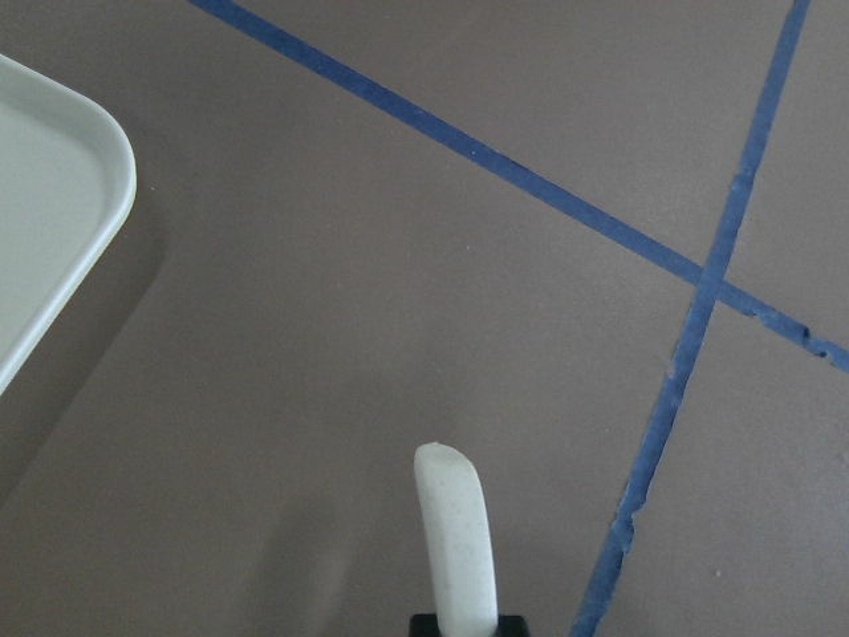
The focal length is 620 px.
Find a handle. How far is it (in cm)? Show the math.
Position in the image: (455, 539)
Endpoints: (426, 545), (490, 535)
Size in pixels = √((490 - 426)² + (545 - 535)²) = 65 px
True size ≈ 1.6 cm
Depth = focal length · true size / size in pixels = 620 · 1.6 / 65 = 15.3 cm
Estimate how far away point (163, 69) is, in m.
0.237
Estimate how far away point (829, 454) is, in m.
0.254
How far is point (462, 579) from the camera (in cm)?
14.8
